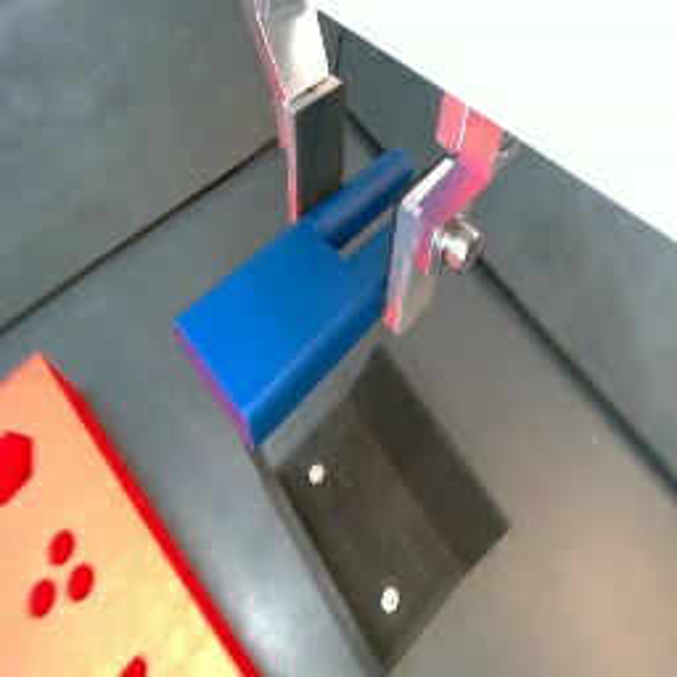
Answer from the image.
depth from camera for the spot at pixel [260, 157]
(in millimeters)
Roughly 408 mm.
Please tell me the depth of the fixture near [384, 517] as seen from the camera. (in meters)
0.277 m.
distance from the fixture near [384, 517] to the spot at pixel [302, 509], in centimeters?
They're about 5.5 cm apart.
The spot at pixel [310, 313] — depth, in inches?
The camera is 4.9 in from the spot at pixel [310, 313].
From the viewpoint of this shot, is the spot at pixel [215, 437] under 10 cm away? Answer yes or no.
No.
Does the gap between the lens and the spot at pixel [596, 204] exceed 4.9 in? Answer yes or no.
Yes.
